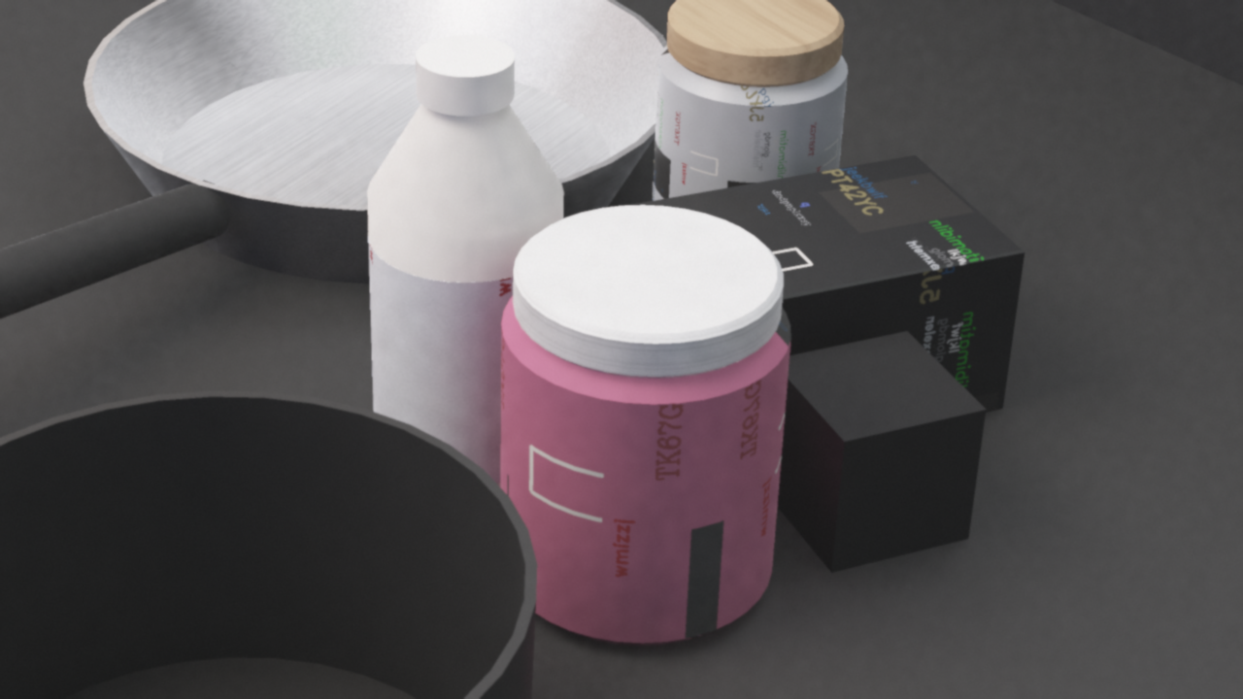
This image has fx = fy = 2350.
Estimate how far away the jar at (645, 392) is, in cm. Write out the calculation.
Actual span ≈ 13.3 cm
Endpoints: (645, 206), (645, 645)
Span in pixels = 645 − 206 = 439 px
Distance = focal length × actual span ÷ span in pixels = 2350 × 13.3 ÷ 439 = 71.2 cm
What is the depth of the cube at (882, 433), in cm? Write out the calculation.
Actual span ≈ 7.7 cm
Endpoints: (872, 563), (891, 334)
Span in pixels = √((891 − 872)² + (563 − 334)²) = 230 px
Distance = focal length × actual span ÷ span in pixels = 2350 × 7.7 ÷ 230 = 78.7 cm
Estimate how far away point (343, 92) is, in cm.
102.7
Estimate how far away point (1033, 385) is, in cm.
84.9
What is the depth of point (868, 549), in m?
0.752
